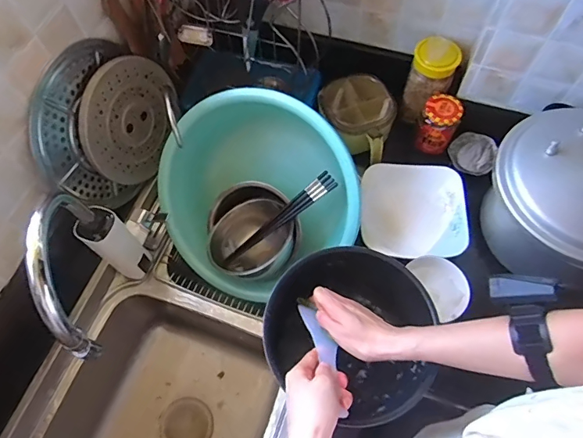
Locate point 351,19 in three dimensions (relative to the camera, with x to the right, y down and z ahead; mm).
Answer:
(115, -385, 838)

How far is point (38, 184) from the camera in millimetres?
671

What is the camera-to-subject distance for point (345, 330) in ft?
1.821

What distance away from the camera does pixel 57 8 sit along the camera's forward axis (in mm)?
629

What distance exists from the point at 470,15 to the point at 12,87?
0.729 meters

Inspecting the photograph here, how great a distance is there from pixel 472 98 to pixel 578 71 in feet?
0.544

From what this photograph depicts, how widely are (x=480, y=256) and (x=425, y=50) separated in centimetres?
37.8

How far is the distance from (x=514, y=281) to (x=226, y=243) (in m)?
0.521

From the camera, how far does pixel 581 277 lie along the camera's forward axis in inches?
24.72

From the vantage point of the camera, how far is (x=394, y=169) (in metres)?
0.812

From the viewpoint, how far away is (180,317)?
0.947 meters

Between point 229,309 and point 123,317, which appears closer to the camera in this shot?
point 229,309

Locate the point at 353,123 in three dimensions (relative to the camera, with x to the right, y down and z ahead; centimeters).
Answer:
(11.9, -18.3, 83.5)

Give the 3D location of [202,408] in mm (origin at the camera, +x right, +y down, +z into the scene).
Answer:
(-185, 396, 906)

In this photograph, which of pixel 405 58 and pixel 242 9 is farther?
pixel 405 58

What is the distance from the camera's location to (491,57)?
72.0 centimetres

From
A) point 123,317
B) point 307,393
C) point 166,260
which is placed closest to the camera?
point 307,393

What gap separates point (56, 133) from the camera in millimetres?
665

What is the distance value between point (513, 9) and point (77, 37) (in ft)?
2.171

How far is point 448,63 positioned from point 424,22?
3.98 inches

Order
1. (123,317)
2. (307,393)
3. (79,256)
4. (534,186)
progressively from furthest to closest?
(123,317) → (79,256) → (534,186) → (307,393)

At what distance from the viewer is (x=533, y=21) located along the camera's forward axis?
0.643 m

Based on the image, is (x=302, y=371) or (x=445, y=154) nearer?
(x=302, y=371)
